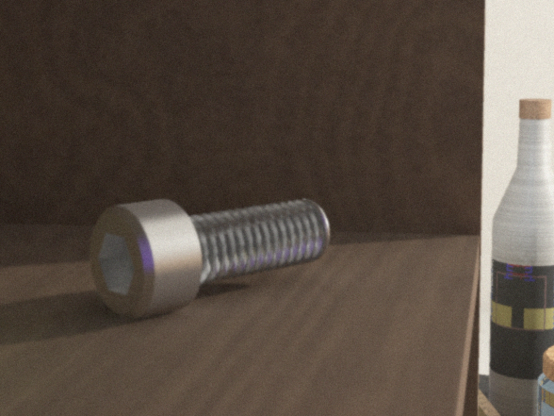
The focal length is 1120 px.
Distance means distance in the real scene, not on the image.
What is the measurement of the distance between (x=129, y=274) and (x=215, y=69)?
13.3 centimetres

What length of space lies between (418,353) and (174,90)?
192 millimetres

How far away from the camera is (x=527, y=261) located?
3.372 ft

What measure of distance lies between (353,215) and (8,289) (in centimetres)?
13.8

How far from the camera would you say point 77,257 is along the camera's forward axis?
384mm

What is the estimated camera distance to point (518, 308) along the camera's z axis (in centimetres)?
103.8

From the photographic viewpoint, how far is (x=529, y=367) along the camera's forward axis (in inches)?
41.08

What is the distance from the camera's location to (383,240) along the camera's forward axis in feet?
1.336

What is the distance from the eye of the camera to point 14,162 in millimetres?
446

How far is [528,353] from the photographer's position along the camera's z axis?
104.1cm

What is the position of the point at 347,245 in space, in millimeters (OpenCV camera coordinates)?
(25, 13, 398)

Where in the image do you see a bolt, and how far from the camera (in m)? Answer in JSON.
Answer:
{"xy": [195, 250], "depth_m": 0.299}

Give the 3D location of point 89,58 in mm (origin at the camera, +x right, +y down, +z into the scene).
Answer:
(-72, -57, 432)

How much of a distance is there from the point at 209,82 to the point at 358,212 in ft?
0.245

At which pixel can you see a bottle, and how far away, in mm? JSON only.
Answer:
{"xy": [529, 270], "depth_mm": 1028}

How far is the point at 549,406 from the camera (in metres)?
0.747

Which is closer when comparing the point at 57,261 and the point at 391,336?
the point at 391,336
